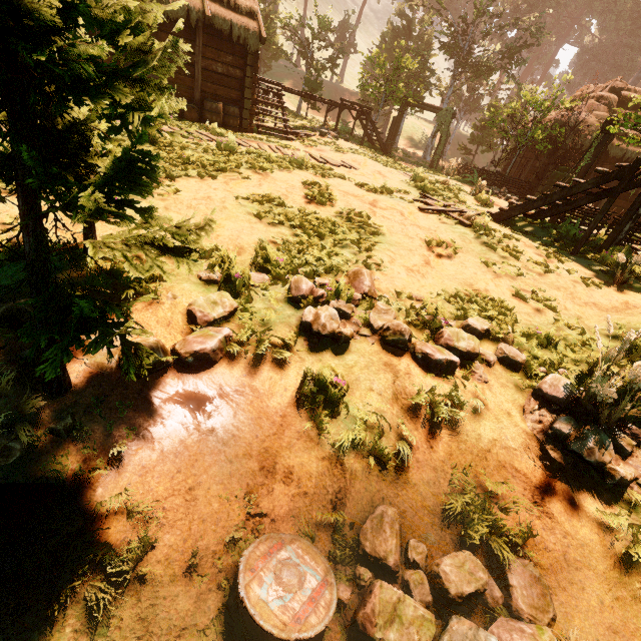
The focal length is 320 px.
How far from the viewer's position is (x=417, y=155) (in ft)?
102

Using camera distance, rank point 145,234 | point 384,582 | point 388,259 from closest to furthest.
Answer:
point 145,234 < point 384,582 < point 388,259

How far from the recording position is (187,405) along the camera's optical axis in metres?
3.17

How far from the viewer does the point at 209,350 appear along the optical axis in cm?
340

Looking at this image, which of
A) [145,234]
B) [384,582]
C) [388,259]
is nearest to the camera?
[145,234]

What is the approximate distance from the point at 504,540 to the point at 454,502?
1.82 feet

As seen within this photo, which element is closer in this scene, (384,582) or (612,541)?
(384,582)

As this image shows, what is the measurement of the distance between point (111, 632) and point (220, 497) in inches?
39.0

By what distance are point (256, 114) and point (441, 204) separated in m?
10.9

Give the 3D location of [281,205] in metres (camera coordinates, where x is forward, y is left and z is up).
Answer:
(6.83, 0.82, 2.44)

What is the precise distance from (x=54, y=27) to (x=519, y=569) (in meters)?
4.84

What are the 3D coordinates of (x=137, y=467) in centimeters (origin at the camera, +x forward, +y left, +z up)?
(265, 151, -121)

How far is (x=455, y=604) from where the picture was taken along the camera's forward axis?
8.60ft

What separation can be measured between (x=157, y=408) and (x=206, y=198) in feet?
15.2

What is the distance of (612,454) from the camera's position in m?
3.46

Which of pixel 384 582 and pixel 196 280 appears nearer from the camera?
pixel 384 582

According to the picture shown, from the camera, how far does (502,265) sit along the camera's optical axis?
21.9 ft

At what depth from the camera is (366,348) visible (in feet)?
13.6

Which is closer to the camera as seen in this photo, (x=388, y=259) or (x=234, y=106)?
(x=388, y=259)

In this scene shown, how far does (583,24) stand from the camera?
46312 mm

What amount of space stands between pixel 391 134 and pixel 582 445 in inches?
932

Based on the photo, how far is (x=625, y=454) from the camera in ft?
11.6

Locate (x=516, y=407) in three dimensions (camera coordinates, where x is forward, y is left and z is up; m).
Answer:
(4.18, -2.55, -1.13)
